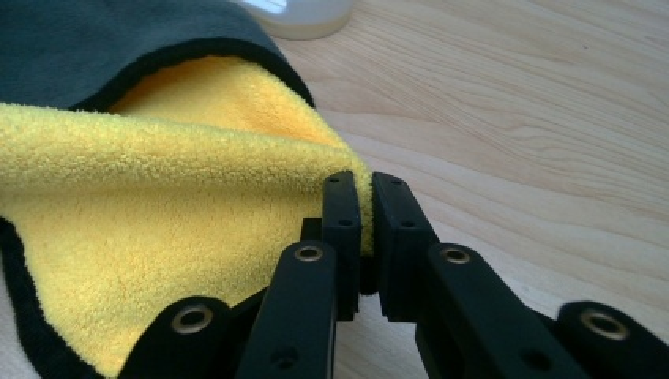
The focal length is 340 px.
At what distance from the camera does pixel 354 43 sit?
200 millimetres

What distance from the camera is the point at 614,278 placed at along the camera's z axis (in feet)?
0.437

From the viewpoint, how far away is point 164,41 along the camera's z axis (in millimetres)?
135

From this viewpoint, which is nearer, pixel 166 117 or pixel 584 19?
pixel 166 117

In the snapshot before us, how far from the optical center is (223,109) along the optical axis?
0.487 ft

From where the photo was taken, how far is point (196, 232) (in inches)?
4.19

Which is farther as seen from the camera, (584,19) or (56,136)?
(584,19)

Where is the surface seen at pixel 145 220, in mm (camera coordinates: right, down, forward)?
(-58, 10, 106)

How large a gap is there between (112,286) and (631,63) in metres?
0.291

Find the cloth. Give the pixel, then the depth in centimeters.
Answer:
(142, 206), 10.6 centimeters

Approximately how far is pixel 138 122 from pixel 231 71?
0.060 meters

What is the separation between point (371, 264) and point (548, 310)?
0.080m

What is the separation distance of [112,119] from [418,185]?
114mm

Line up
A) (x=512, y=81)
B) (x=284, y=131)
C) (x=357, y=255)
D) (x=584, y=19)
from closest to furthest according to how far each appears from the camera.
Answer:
(x=357, y=255) → (x=284, y=131) → (x=512, y=81) → (x=584, y=19)

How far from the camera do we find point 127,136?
0.310 ft

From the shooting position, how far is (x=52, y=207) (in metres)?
0.101

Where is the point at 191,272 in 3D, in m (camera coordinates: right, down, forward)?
(-0.042, 0.024, 0.100)

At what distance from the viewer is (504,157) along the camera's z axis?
16.2 centimetres
